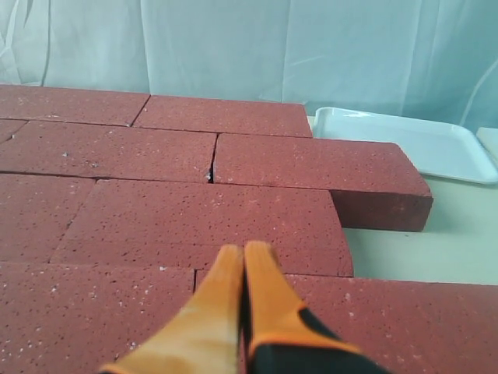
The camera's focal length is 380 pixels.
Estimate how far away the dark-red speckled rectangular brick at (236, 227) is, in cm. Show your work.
True size ≈ 23.5 cm
Edge pixels: (74, 220), (343, 233)
Size in pixels = sqrt((343 - 74)^2 + (233 - 220)^2) = 269 px
Distance from the camera = focal length * true size / size in pixels = 380 * 23.5 / 269 = 33.2 cm
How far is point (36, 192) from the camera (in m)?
0.37
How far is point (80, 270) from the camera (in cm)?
28.5
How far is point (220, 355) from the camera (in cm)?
6.3
